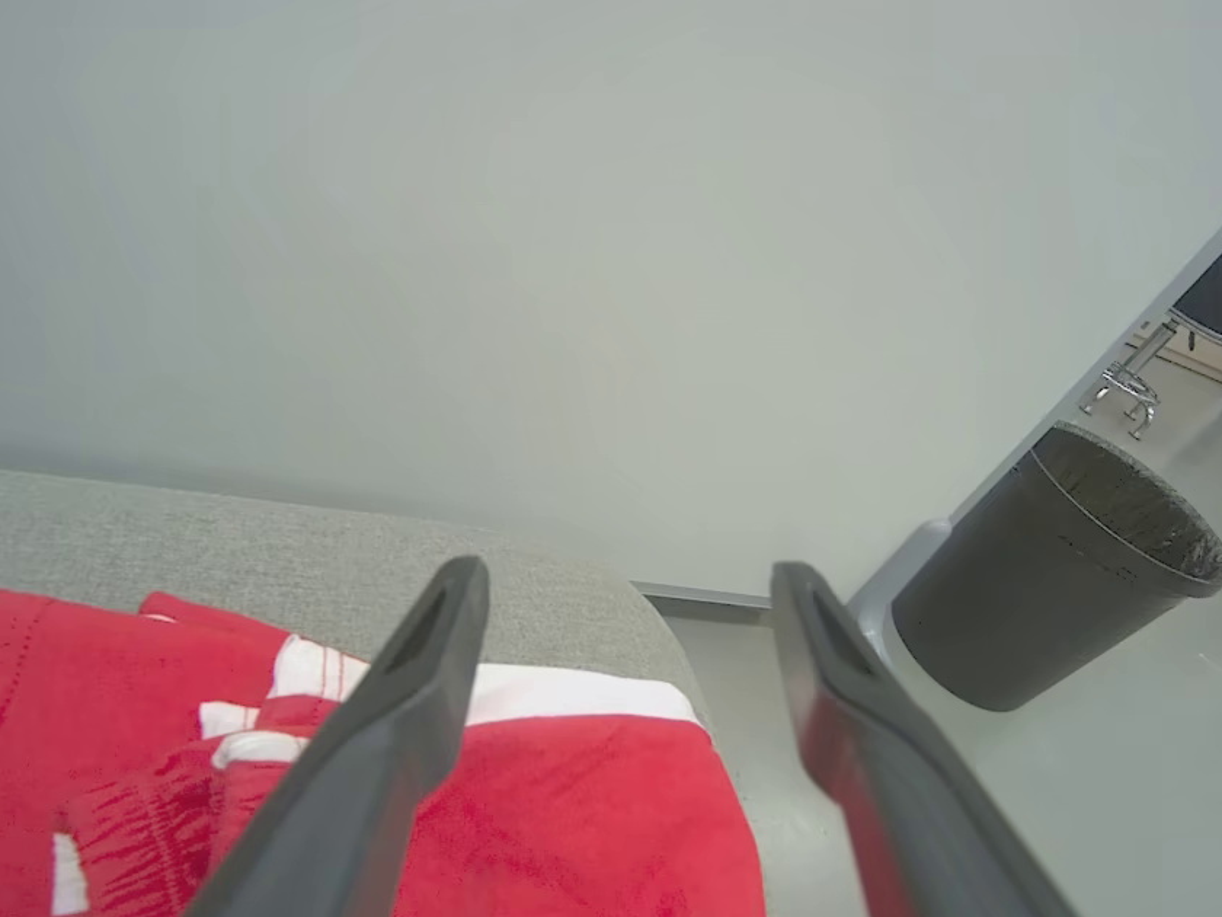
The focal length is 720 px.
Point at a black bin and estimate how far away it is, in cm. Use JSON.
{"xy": [1056, 584], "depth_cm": 83.3}
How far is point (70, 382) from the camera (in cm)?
50.7
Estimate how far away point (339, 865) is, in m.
0.065
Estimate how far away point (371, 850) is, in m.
0.070
